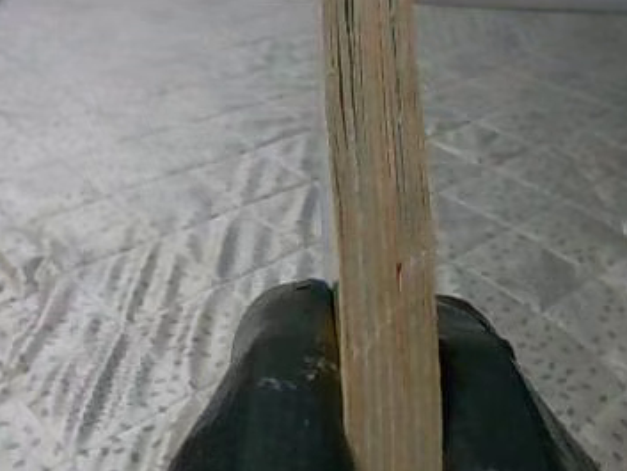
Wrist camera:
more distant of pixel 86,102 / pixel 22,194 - Pixel 86,102.
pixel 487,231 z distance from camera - 73.7 cm.
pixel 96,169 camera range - 80.3 cm.
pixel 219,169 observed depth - 81.4 cm.
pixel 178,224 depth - 71.8 cm.
